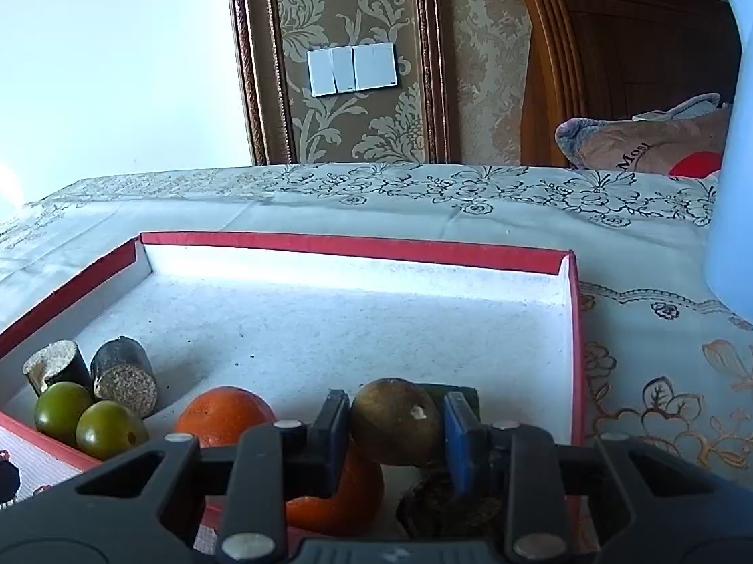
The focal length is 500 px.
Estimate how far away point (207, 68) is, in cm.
82.0
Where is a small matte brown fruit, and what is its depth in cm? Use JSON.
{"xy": [396, 427], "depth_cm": 13.1}
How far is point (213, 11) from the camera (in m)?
0.773
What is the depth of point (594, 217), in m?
0.406
